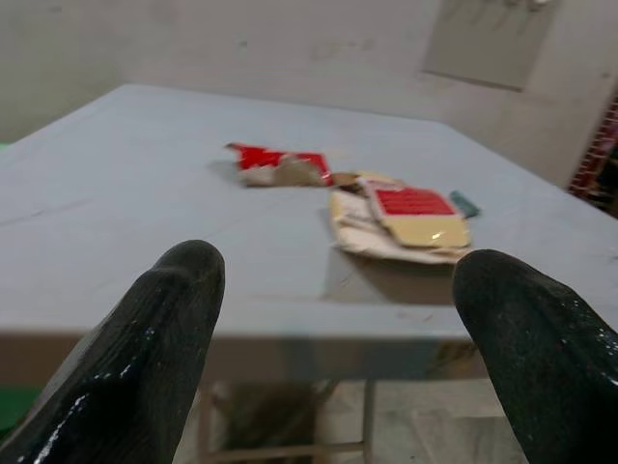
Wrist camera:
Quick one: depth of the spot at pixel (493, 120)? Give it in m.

The spot at pixel (493, 120) sits about 1.035 metres away.

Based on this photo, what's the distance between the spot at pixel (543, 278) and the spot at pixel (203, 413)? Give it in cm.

My estimate is 78.9 centimetres.

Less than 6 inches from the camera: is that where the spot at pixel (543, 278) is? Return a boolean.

true

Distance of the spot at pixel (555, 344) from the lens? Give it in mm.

Maybe 66 millimetres.

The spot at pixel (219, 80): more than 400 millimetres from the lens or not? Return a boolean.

true

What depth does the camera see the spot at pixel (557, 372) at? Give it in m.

It's roughly 0.065 metres from the lens.

